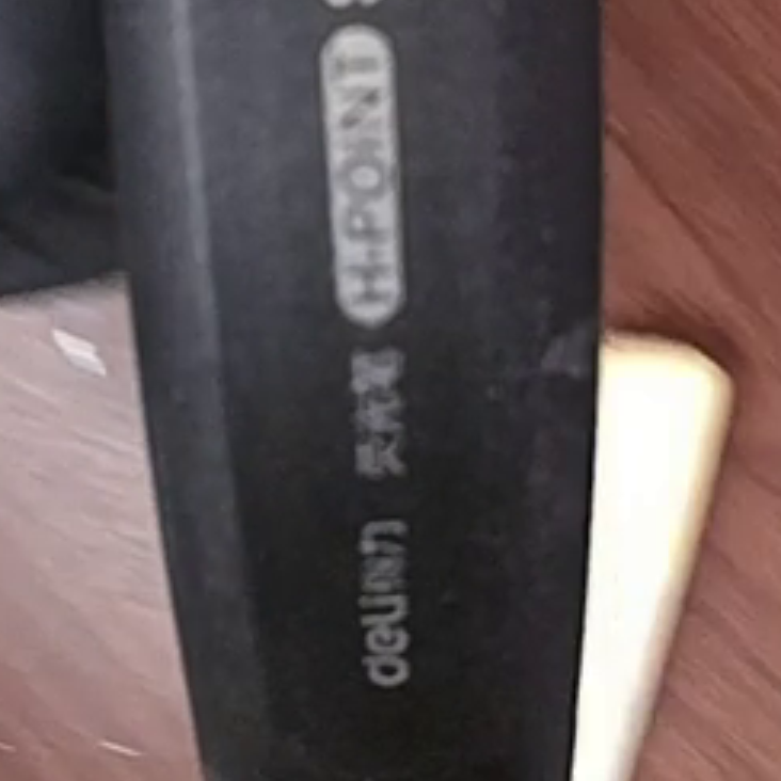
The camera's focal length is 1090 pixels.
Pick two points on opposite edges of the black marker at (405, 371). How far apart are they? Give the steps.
Actual size ≈ 2.3 cm
Edges: (145, 382), (592, 364)
Size in the image = √((592 − 145)² + (382 − 364)²) = 447 px
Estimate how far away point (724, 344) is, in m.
0.205
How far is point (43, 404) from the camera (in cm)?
22.2
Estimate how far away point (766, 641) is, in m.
0.210
